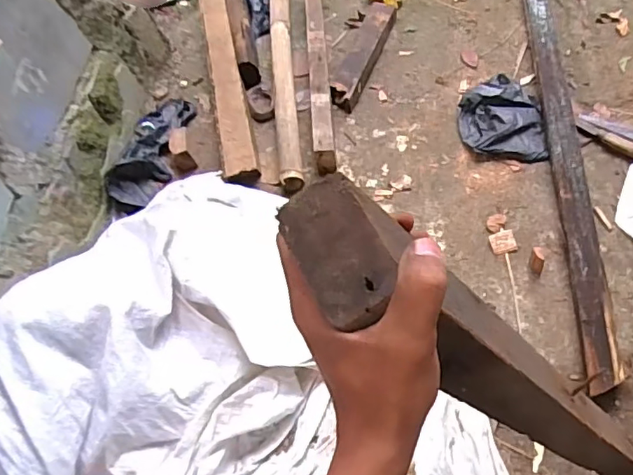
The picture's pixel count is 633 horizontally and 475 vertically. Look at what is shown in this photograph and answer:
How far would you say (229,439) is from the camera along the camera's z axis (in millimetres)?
820

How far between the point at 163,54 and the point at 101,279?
2.525 ft

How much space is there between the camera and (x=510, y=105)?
112.7 cm

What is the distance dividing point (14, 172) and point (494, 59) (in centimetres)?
99.8

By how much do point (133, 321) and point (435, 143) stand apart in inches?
26.62

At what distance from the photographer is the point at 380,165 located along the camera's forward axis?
115.3 centimetres

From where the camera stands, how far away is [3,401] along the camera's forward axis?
793 mm

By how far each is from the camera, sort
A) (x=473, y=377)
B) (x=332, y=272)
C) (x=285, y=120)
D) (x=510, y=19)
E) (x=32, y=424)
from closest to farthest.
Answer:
(x=332, y=272) < (x=473, y=377) < (x=32, y=424) < (x=285, y=120) < (x=510, y=19)

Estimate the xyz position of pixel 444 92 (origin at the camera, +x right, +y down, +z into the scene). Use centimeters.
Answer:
(29.9, -33.4, 124.7)

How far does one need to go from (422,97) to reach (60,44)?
72.0cm

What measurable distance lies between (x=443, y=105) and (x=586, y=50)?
390mm

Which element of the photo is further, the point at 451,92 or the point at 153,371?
the point at 451,92

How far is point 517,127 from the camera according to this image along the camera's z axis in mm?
1091

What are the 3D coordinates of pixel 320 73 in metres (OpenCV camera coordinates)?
(0.018, -0.358, 1.245)

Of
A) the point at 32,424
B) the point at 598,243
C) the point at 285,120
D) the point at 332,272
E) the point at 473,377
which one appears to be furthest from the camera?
the point at 285,120

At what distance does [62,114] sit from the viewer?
1148mm

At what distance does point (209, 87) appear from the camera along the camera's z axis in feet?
4.580

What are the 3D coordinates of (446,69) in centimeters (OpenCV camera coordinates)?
(31.3, -40.0, 128.8)

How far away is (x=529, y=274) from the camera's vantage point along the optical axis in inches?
37.13

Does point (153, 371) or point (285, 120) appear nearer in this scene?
point (153, 371)

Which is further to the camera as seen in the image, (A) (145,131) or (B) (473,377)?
(A) (145,131)

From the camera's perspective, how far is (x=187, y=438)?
84.3 centimetres

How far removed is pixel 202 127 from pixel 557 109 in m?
0.774
